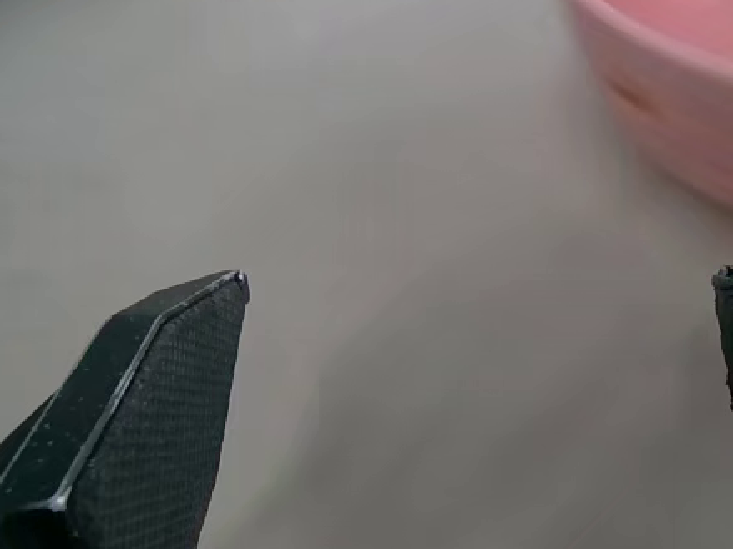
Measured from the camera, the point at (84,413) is 65 mm away.
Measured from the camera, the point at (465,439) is 109 mm away.
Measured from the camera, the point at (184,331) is 79 mm away.
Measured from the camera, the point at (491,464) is 103 mm away.
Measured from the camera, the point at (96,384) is 68 mm away.
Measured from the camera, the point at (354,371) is 126 mm away.
